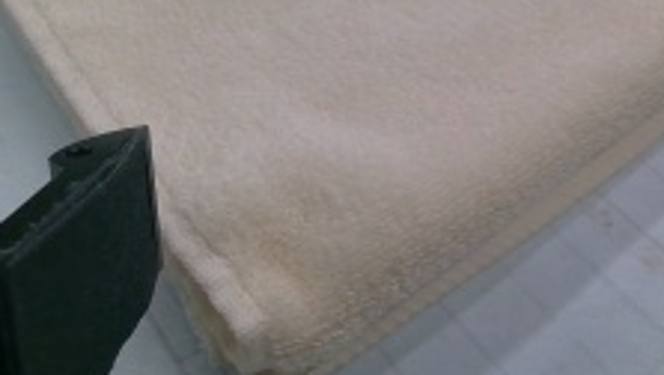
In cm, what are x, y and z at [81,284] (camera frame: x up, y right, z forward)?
(-1.1, -2.9, 7.7)

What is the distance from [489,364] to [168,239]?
81mm

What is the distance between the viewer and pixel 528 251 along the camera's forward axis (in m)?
0.17

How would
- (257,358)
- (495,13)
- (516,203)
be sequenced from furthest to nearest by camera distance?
(495,13)
(516,203)
(257,358)

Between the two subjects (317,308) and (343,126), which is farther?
(343,126)

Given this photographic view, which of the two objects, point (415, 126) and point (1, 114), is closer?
point (415, 126)

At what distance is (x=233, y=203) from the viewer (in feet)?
0.47

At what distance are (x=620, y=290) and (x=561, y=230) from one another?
21mm

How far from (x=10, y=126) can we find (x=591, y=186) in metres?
0.17

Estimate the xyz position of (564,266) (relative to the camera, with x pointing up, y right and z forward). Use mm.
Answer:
(-21, 62, 171)

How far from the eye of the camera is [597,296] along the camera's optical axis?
16.6 cm

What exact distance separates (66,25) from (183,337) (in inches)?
3.61

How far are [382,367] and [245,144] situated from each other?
62 mm

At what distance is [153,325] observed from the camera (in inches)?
6.35

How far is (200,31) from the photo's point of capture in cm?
18.0

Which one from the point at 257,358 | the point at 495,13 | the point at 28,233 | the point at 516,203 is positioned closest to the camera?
the point at 28,233

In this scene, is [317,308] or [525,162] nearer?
[317,308]

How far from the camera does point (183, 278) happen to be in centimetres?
14.4

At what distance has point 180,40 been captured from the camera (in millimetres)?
178

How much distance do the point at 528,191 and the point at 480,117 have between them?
2.2cm

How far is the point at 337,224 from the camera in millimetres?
142

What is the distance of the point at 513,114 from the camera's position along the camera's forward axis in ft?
0.54

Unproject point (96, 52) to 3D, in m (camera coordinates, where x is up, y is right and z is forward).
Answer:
(0.037, -0.063, 0.174)
